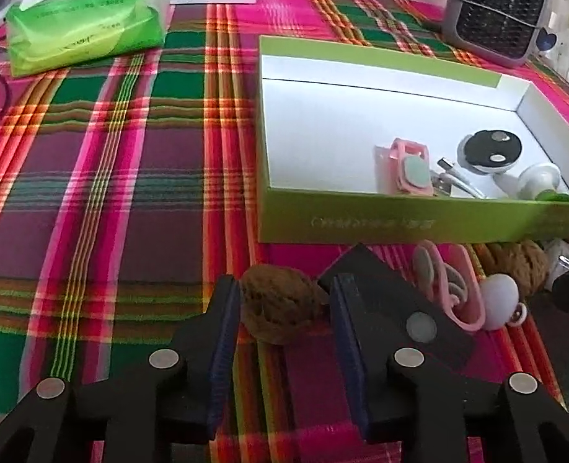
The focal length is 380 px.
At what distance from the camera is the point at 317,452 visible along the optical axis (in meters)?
0.12

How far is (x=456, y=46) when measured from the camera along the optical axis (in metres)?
0.37

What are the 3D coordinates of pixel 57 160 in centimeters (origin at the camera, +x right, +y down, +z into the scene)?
(-13.1, -3.7, 18.9)

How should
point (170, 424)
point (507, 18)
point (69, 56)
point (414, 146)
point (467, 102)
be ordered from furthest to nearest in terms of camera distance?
point (507, 18)
point (467, 102)
point (69, 56)
point (414, 146)
point (170, 424)

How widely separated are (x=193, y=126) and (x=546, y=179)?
8.71 inches

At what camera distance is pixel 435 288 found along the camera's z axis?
0.507ft

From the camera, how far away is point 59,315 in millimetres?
137

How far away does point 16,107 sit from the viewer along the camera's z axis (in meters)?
0.21

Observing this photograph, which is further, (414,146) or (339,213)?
(414,146)

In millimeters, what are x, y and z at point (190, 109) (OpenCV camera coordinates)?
(-60, -77, 230)

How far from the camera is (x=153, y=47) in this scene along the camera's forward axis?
0.28 metres

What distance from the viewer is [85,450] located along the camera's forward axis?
2.50 inches

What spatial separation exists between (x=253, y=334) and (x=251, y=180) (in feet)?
0.29

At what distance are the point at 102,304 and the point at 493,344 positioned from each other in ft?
0.57

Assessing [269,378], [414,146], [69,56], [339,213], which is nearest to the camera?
[269,378]

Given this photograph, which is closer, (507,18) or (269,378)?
(269,378)

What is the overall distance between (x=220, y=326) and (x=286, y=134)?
0.511 feet

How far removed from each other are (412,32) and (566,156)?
0.24 meters

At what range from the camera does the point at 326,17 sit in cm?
37.2

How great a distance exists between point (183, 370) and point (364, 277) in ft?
0.28

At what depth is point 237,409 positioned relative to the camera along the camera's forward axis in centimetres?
12.8

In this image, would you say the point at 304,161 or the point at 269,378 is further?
the point at 304,161

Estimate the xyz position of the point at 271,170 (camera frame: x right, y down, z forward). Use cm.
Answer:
(-0.7, -3.3, 20.4)
